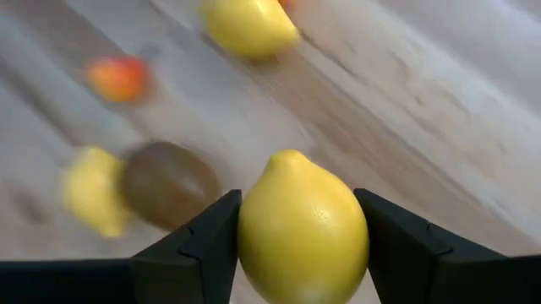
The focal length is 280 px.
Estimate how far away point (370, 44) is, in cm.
17.9
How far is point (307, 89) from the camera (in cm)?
18.7
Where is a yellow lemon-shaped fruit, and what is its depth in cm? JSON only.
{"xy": [303, 230], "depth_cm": 7.7}
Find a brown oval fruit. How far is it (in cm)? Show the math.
Pixel: (170, 185)
Edge pixels: (132, 209), (197, 158)
Apparent span = √((197 − 132)² + (209 − 158)²) = 83 px
Real span ≈ 4.9 cm
Depth = focal length × real span / apparent span = 280 × 4.9 / 83 = 16.5 cm
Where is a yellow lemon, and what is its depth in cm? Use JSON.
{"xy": [93, 201], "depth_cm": 17.3}
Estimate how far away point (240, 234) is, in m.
0.09
